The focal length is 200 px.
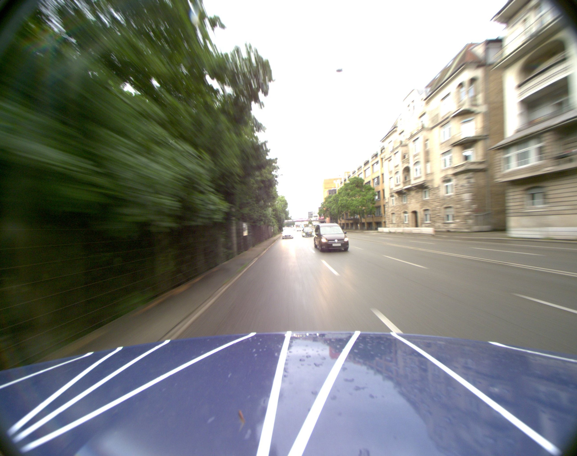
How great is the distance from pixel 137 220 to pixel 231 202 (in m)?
4.25

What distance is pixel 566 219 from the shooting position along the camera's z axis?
1426 cm

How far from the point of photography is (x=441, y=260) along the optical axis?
28.7ft

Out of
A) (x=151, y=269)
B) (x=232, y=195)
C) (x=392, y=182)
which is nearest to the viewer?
(x=151, y=269)

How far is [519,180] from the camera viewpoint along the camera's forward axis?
16805mm

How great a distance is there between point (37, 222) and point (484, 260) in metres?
12.4

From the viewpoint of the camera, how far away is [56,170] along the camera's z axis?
6.57ft

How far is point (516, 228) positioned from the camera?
14991 mm

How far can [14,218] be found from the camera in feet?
6.42

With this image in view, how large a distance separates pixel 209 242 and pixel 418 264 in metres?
8.49

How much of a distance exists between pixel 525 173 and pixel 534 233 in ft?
17.3

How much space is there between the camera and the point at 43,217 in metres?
2.06

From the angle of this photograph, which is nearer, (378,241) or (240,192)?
(240,192)

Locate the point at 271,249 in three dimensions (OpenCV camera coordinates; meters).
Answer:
(-1.53, 1.54, 16.53)

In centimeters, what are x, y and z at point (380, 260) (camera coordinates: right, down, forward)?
(415, 137, 926)

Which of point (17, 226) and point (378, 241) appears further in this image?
point (378, 241)

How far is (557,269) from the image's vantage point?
20.9 feet

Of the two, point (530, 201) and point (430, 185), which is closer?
point (530, 201)

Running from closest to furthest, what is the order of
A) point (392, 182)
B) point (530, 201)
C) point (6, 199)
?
point (6, 199)
point (530, 201)
point (392, 182)

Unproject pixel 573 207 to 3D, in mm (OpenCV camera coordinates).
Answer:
(19405, -1541, 13825)

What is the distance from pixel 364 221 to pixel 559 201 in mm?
54536

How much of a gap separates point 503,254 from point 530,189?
12.9 meters

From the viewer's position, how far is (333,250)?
45.4 ft
